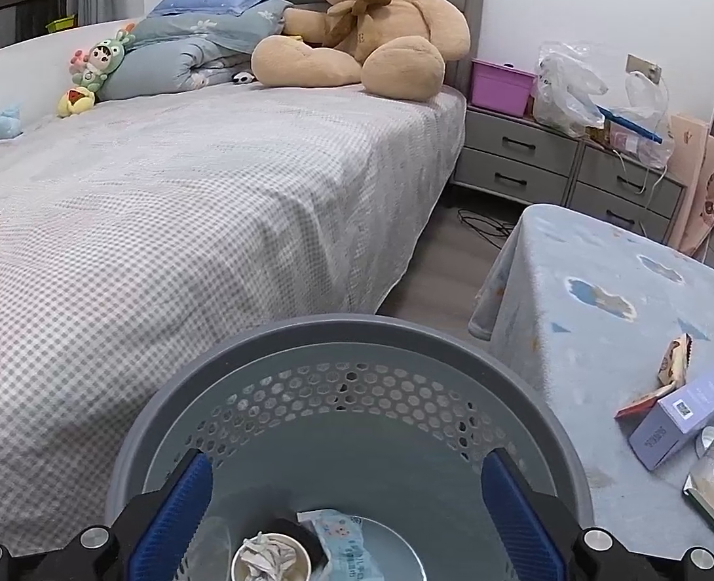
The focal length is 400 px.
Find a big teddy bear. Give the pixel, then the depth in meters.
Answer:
(371, 22), 1.203 meters

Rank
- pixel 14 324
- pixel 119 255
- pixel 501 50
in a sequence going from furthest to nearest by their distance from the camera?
pixel 501 50, pixel 119 255, pixel 14 324

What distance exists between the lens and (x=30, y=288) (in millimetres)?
215

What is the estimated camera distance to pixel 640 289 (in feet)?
1.348

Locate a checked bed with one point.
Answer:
(147, 239)

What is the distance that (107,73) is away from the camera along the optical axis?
1157mm

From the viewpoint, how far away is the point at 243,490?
0.984 ft

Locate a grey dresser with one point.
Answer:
[561, 168]

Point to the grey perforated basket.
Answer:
(344, 338)

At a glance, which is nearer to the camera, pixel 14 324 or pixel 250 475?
pixel 14 324

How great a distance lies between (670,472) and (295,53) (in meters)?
1.220

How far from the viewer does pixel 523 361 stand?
1.187 ft

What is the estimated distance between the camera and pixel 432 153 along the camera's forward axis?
95.4 cm

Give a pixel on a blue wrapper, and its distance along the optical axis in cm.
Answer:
[348, 544], 34.6 cm

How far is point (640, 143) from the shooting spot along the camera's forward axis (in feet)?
3.937

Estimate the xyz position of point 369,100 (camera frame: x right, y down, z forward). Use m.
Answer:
(0.031, -0.465, 0.904)

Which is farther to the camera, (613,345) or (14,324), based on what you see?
(613,345)

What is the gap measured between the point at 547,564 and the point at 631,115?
1662 mm

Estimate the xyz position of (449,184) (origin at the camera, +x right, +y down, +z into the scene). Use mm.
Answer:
(376, -445, 1603)

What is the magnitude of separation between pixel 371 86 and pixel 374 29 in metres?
0.435

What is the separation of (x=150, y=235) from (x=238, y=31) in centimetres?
131.3

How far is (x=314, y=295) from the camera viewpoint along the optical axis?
1.578 feet
